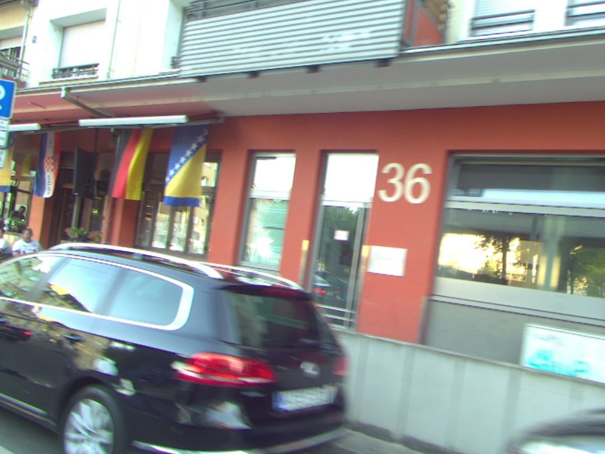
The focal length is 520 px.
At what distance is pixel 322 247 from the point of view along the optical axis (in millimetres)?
8689

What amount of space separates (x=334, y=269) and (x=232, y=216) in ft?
6.75

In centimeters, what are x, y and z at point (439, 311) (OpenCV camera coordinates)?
(196, 116, 710)

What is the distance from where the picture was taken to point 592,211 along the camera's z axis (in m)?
6.07

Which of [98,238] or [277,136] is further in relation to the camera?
[98,238]

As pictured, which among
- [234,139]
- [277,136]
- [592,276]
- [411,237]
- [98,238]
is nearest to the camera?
[592,276]

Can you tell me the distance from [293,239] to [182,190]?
2.72 m

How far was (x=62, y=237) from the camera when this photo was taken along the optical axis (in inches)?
556

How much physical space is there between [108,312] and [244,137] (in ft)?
21.0

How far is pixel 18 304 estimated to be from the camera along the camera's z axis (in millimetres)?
4165

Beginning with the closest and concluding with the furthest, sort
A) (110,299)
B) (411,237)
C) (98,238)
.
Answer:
1. (110,299)
2. (411,237)
3. (98,238)

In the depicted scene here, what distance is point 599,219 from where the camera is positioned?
238 inches

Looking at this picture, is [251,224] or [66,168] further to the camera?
[66,168]

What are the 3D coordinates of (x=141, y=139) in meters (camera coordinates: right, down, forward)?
(-3.16, -1.67, 11.13)

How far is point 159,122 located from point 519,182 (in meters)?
6.26

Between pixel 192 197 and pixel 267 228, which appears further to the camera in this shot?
pixel 192 197

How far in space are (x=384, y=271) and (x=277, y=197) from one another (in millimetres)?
2586

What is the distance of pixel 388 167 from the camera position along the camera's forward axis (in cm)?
779

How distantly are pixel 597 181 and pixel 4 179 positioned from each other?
539 inches

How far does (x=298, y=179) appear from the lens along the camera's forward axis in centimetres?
886

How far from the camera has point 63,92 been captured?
1110cm

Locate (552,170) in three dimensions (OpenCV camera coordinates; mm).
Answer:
(3406, -751, 6727)

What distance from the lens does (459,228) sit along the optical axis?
8.54 m
